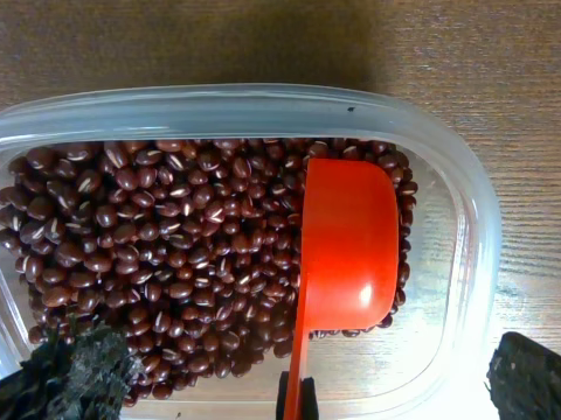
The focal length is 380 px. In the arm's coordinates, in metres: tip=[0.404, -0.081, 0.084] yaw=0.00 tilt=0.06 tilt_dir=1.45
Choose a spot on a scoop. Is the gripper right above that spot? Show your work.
Scoop: at (348, 229)
Going straight down, the gripper lands at: (315, 299)
Offset right in the image ≈ 0.010 m
Offset up in the image ≈ 0.021 m
Image right, in the arm's axes = (cos(yaw), sin(yaw)) = (cos(0.00), sin(0.00)) = (1.000, 0.000)
Image up, in the arm's axes = (-sin(yaw), cos(yaw)) = (0.000, 1.000)
Move = offset right · image right + offset up · image up = 0.010 · (1.000, 0.000) + 0.021 · (0.000, 1.000) = (0.010, 0.021) m
Target = tip + move = (0.404, -0.081) + (0.010, 0.021) = (0.414, -0.060) m
Length of the move = √(0.010² + 0.021²) = 0.023 m
Lined up (within 0.02 m)? 0.023 ≥ 0.02, so no
